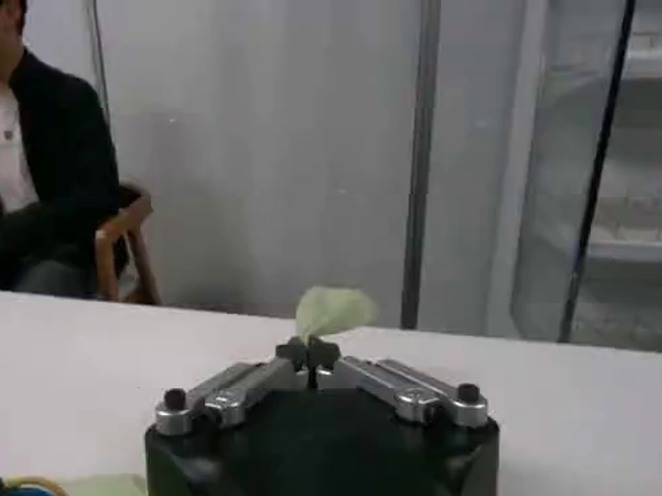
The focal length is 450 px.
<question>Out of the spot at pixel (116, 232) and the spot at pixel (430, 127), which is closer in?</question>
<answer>The spot at pixel (116, 232).</answer>
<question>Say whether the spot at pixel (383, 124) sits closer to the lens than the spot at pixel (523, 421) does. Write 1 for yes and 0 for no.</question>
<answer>0</answer>
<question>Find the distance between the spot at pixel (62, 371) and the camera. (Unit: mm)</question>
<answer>368 millimetres.</answer>
